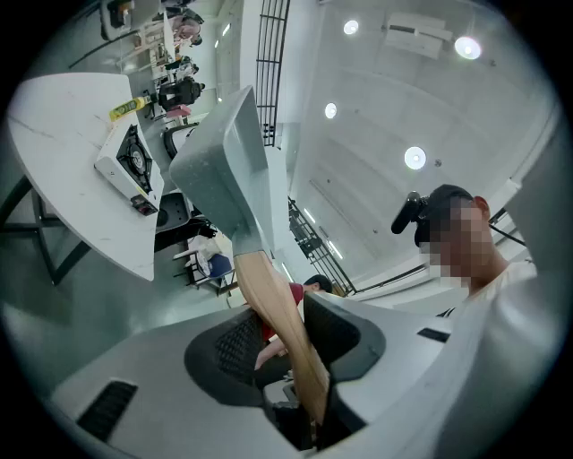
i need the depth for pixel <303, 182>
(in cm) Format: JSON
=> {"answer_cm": 665.4}
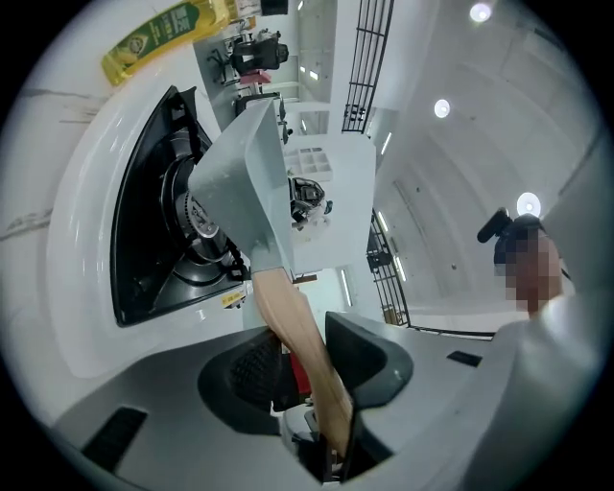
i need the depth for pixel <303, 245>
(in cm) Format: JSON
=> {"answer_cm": 251.1}
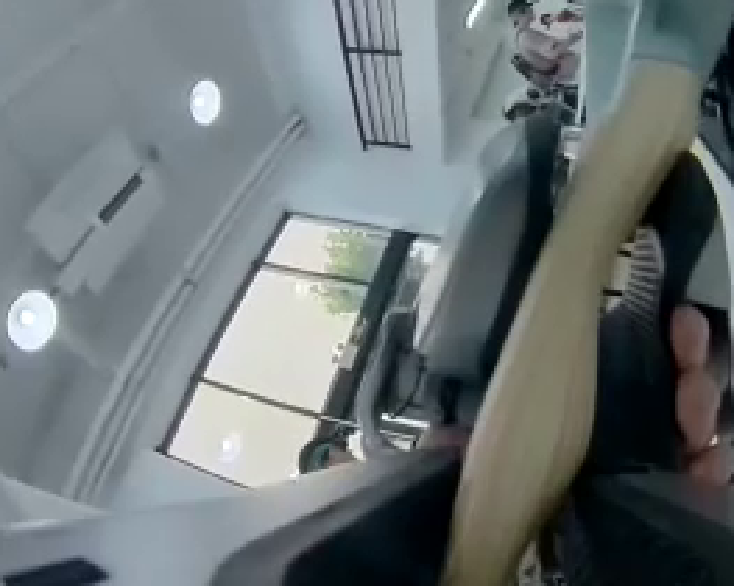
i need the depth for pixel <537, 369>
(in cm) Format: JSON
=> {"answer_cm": 8.4}
